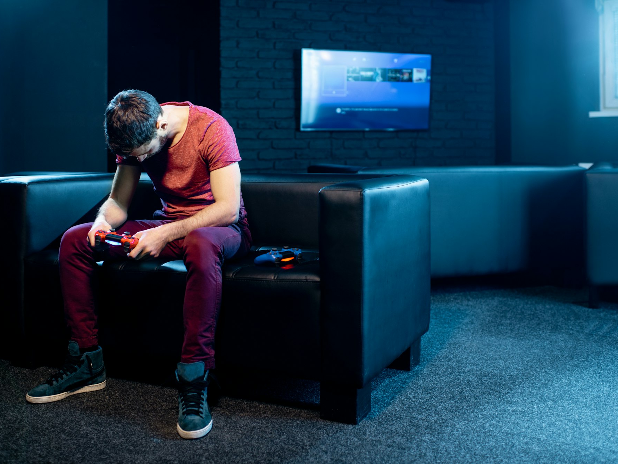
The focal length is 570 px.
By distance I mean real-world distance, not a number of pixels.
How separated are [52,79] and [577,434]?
3534mm

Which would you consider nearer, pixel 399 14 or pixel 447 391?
pixel 447 391

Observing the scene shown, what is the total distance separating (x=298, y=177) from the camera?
7.21 feet

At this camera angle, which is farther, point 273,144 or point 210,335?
point 273,144

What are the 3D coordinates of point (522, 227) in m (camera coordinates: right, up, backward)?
(1.18, 0.02, -3.18)

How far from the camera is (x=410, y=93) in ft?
17.8

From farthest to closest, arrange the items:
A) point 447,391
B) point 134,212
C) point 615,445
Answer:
point 134,212, point 447,391, point 615,445

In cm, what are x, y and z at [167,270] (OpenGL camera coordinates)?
(-43, -12, -173)

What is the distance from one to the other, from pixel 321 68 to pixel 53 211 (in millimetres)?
3563

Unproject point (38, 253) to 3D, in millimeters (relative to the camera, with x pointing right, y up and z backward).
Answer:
(-933, -73, -1969)

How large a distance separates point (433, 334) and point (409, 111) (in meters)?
3.44

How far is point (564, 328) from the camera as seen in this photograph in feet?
8.19

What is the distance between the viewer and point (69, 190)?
2.11 metres

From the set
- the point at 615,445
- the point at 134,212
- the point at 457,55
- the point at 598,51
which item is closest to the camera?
the point at 615,445

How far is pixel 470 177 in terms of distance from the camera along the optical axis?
3.07 metres

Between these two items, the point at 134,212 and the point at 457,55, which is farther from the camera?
the point at 457,55

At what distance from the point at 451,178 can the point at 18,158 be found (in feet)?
8.67

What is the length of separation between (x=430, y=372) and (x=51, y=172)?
1.96 m

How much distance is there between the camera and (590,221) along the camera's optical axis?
2.83 m

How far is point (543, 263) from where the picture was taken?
323 cm

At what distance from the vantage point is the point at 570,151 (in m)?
4.82

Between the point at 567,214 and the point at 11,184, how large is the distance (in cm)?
277

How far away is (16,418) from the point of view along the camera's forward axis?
1.59 m
